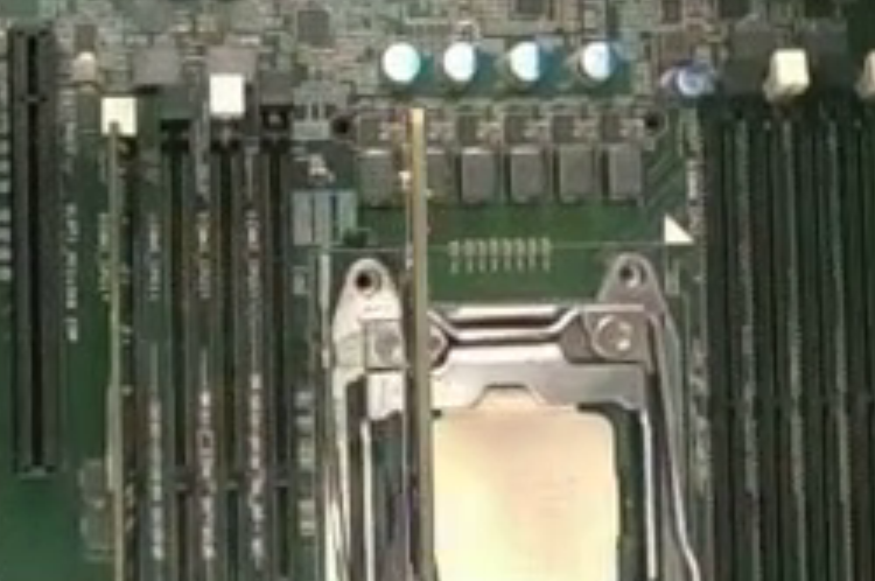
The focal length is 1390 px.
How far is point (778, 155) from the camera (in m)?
0.294
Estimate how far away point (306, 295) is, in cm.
28.7
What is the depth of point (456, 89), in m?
0.291
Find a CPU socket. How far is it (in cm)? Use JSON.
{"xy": [558, 400], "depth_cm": 28.5}
